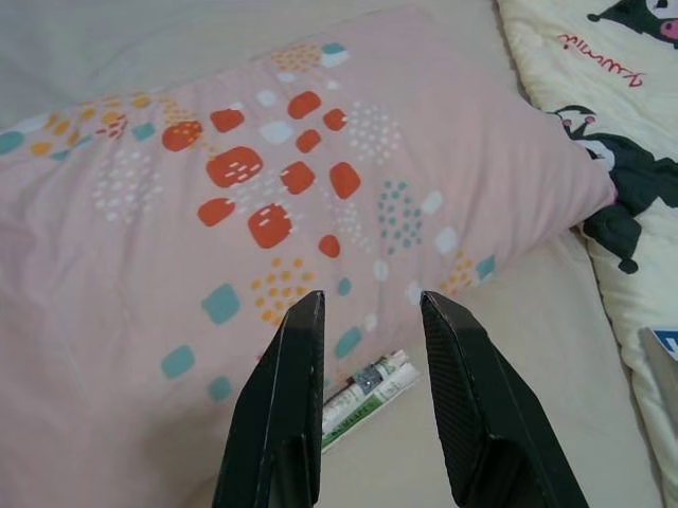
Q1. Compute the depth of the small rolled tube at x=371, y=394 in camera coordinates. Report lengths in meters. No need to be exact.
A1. 0.39 meters

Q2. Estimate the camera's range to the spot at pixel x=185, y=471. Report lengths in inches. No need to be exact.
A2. 12 inches

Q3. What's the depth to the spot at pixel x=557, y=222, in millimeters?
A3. 467 millimeters

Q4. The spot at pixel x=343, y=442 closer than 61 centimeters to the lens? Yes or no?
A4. yes

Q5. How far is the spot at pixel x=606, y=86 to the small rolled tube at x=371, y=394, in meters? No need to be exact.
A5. 0.58 meters

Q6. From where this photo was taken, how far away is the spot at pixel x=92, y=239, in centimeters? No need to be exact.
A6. 31 centimeters

